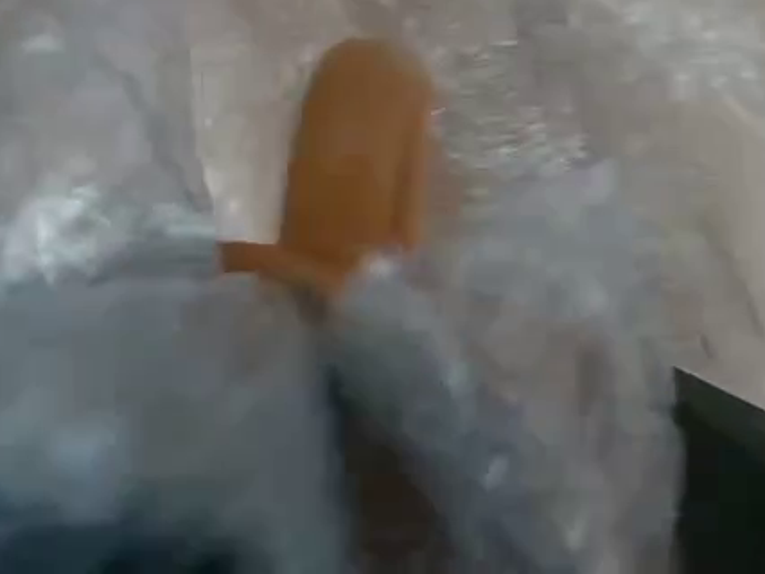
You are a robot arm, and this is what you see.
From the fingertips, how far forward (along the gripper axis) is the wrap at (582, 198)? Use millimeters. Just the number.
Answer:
49
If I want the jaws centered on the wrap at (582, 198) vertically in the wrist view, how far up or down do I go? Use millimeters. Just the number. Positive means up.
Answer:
16
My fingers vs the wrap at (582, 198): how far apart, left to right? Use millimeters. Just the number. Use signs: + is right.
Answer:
35
